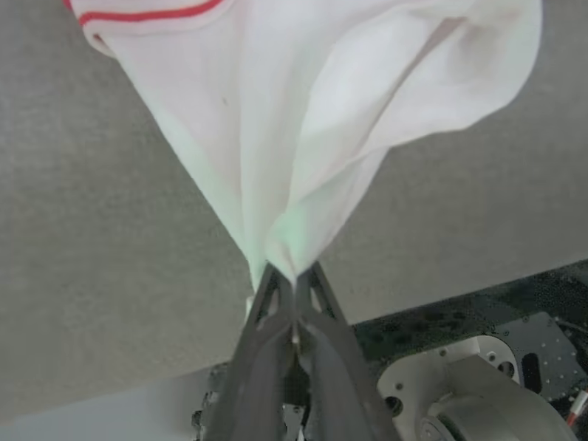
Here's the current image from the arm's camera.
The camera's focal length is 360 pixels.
**Please tell me the depth of point column 423, row 185 as seen from the camera. In centimetres, please. No need to be exact.**
18 centimetres

**Work out how far point column 411, row 340 is from the camera's viewpoint. In centimetres, please. No need to be exact.**
45 centimetres

**Distance of point column 306, row 115 from the lens, in centimetres? No need to be exact.**
12 centimetres

**Depth estimate for point column 83, row 85, please. In centimetres, please. No need to be exact.**
15 centimetres

**the depth at point column 561, row 207, in centimetres? No need to be exact.**
20 centimetres

**Tell me how far into the scene point column 442, row 366 sits, measured from the camera. In centimetres, please. No need to be exact.**
44 centimetres

**Please tell me the depth of point column 220, row 171 as seen from the camera. In centimetres, please. No need to be exact.**
13 centimetres

